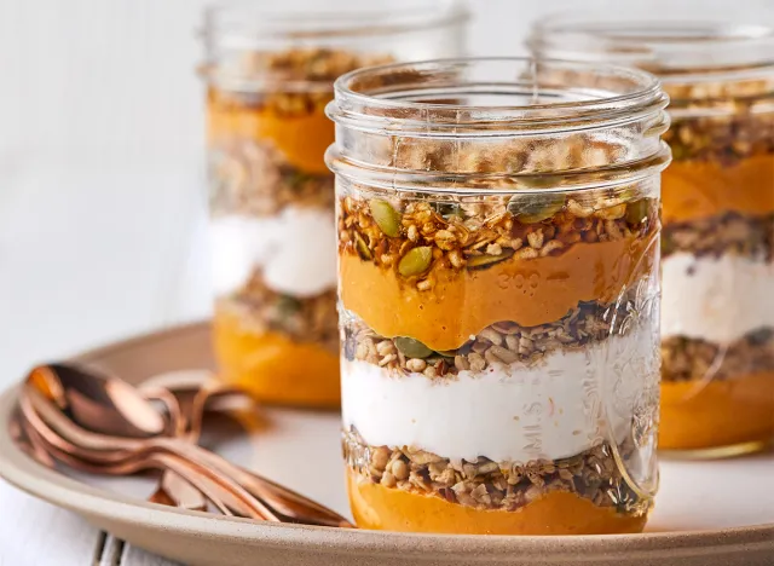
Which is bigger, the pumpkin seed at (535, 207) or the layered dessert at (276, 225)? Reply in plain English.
The layered dessert, I'd say.
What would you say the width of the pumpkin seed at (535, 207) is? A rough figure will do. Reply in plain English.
I'd say 7 mm.
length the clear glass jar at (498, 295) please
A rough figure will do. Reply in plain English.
Roughly 122 mm at its longest.
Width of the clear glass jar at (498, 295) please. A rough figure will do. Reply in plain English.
Looks like 80 mm.
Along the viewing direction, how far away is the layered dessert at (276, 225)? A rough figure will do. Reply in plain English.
It's 640 mm away.
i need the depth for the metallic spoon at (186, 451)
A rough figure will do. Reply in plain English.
Somewhere near 582 mm.
